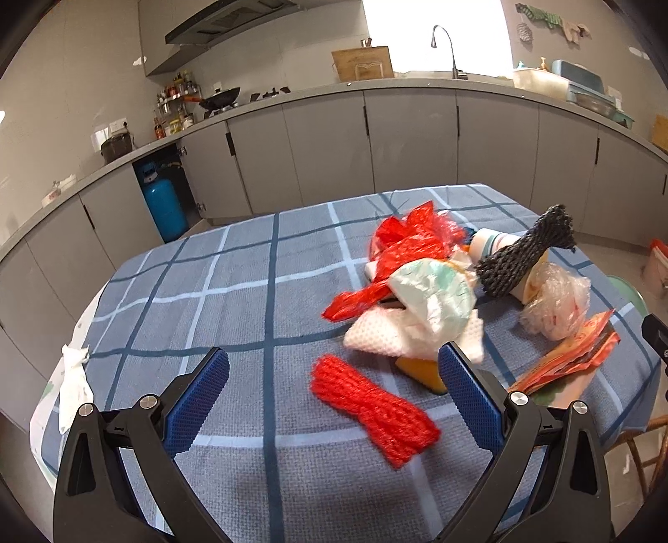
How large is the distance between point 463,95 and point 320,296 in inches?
44.29

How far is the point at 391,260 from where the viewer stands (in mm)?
219

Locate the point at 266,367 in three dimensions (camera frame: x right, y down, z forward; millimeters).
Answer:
(-61, 88, 227)

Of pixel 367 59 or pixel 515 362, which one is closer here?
pixel 515 362

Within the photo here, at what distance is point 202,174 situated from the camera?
150.2 centimetres

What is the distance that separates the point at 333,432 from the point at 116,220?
1543 millimetres

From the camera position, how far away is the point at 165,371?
0.231 m

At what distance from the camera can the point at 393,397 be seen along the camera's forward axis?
160 mm

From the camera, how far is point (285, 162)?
51.34 inches

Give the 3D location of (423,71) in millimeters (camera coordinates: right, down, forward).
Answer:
(576, -1256, 1156)

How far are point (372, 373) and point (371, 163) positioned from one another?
1.171 meters

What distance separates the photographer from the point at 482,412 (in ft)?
0.215

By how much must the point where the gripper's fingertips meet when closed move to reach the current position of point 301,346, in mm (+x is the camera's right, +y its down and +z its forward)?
(-28, 35, 113)

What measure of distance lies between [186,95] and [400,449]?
2.489m

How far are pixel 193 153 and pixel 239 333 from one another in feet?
5.399

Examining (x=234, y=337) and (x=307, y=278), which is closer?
(x=234, y=337)

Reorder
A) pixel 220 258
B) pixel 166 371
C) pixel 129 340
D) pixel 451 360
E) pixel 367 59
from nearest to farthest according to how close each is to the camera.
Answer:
pixel 451 360 → pixel 166 371 → pixel 129 340 → pixel 220 258 → pixel 367 59

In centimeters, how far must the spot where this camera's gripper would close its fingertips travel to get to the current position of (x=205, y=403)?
7.0

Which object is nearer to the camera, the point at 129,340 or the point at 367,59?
the point at 129,340

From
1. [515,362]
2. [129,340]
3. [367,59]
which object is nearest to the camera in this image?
[515,362]

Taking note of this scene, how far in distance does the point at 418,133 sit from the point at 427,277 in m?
1.118

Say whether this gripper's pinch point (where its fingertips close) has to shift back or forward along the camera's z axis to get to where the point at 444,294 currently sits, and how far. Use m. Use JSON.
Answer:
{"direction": "forward", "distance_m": 0.020}

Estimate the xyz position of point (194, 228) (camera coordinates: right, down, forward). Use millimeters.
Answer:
(-1013, -341, 1705)

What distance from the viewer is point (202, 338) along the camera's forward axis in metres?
0.267

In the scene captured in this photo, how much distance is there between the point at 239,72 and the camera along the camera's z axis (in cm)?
145.2

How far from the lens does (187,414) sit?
6.9 centimetres

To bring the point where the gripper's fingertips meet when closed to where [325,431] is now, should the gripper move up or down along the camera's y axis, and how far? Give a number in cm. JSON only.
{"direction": "down", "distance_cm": 8.6}
